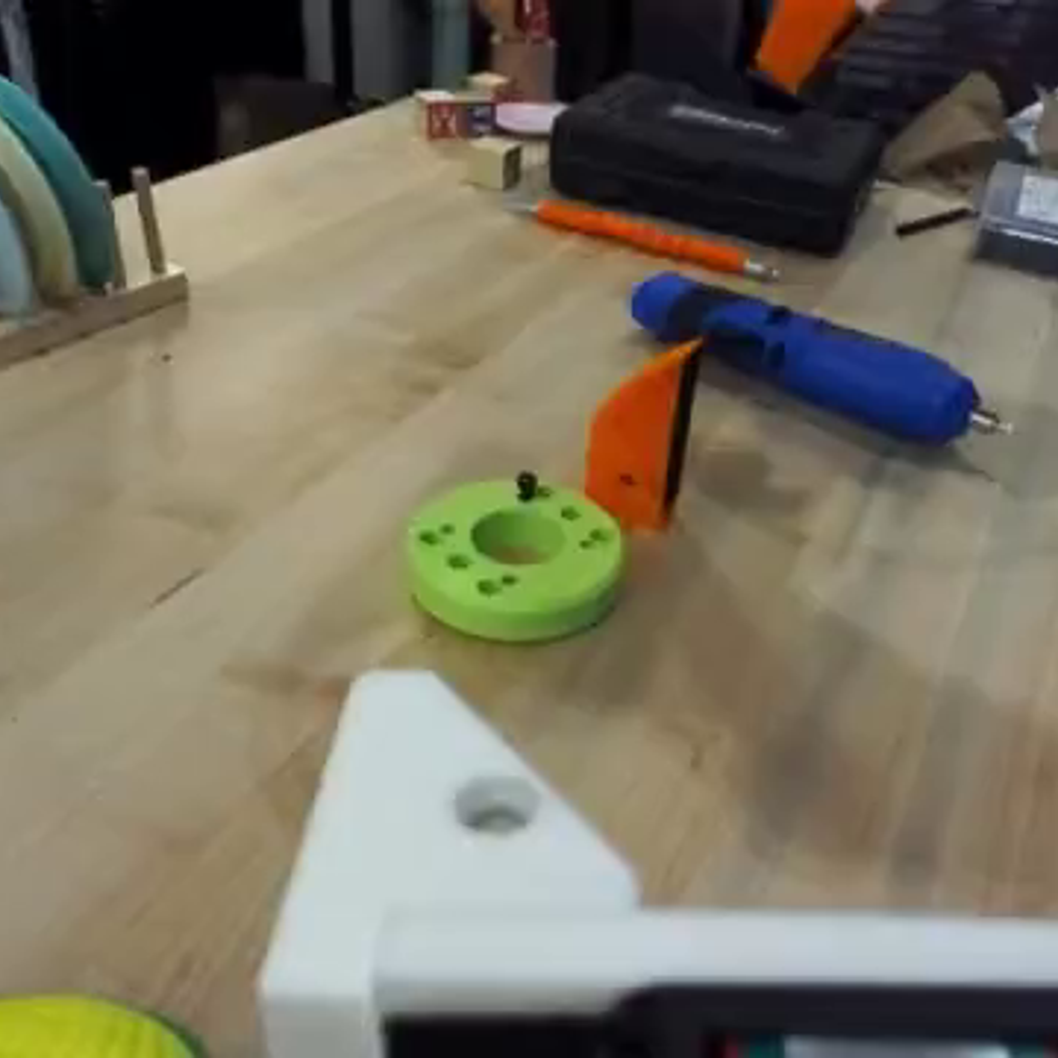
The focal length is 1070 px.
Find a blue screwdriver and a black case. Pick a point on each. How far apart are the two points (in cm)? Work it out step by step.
Blue screwdriver: pixel (874, 380), depth ≈ 55.2 cm
Black case: pixel (756, 174), depth ≈ 75.7 cm
Gap in the image plane ≈ 18.0 cm
Depth gap = 75.7 − 55.2 = 20.5 cm
Distance = √(gap in the image plane² + depth gap²) = √(18.0² + 20.5²) = 27.3 cm
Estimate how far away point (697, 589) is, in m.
0.451
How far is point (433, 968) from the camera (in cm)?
9.9
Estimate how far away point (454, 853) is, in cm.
11.5
